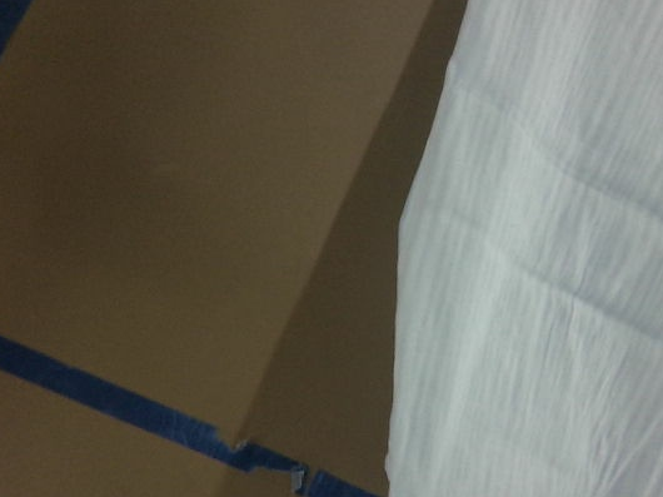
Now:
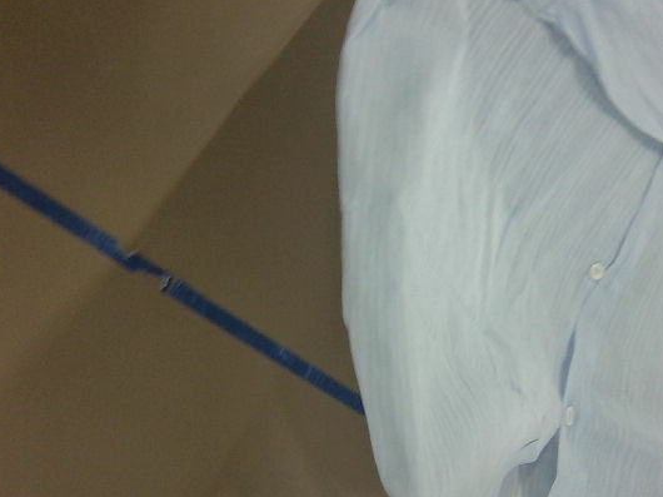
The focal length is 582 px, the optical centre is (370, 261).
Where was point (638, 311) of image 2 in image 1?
out of view
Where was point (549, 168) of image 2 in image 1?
out of view
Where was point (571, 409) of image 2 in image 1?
out of view
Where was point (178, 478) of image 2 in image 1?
out of view
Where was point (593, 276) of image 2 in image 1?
out of view
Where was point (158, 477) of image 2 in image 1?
out of view
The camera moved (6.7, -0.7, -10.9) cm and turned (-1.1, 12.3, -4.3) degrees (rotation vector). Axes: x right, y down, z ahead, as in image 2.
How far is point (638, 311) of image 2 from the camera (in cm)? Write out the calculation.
Same point in image 1: out of view, so can't triangulate
Depth: about 36.3 cm
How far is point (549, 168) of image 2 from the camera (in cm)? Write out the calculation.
Same point in image 1: out of view, so can't triangulate
Depth: about 33.5 cm
